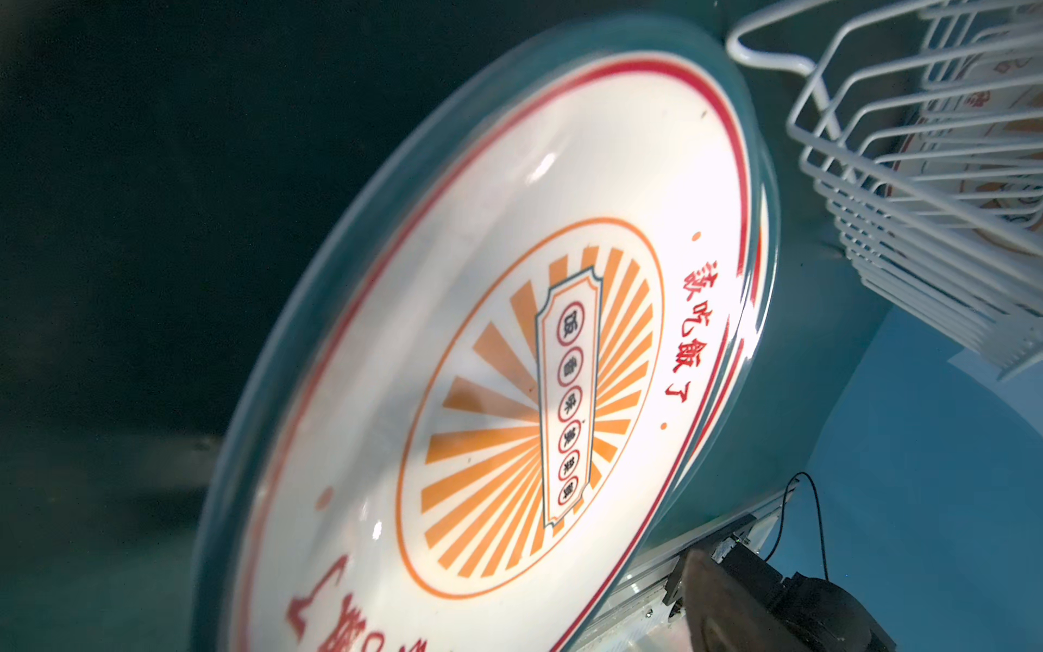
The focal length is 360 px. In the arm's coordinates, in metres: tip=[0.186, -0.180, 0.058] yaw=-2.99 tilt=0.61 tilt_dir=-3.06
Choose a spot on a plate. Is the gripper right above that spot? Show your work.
Plate: pixel (487, 378)
Where the gripper would land: (447, 483)
Offset right in the image ≈ 0.016 m
Offset up in the image ≈ 0.032 m
Image right, in the arm's axes = (cos(yaw), sin(yaw)) = (cos(-2.99), sin(-2.99)) = (-0.989, -0.151)
Image up, in the arm's axes = (-sin(yaw), cos(yaw)) = (0.151, -0.989)
Move = offset right * image right + offset up * image up = 0.016 * (-0.989, -0.151) + 0.032 * (0.151, -0.989) = (-0.011, -0.034) m
New position = tip + move = (0.186, -0.180) + (-0.011, -0.034) = (0.175, -0.214) m
Distance to move = sqrt((-0.011)^2 + (-0.034)^2) = 0.036 m
Lined up (within 0.02 m)? 0.036 >= 0.02, so no
